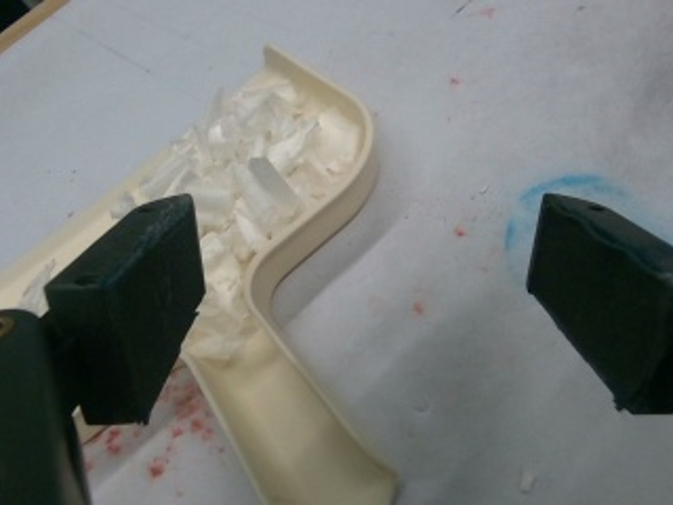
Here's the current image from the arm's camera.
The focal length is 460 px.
Subtracting the depth of the point at (528, 386) from that of the point at (671, 85) gives 3.3 centimetres.
Subtracting the depth of the point at (358, 377) from that of the point at (503, 133) gives 2.9 centimetres.
Subtracting the depth of the point at (272, 299) from that of the point at (476, 66) gives 2.8 centimetres.
Relative to the camera, the point at (175, 41) sits at a depth of 26.6 centimetres.
distance from the point at (528, 386) to the point at (272, 299) is roughly 8.4 centimetres
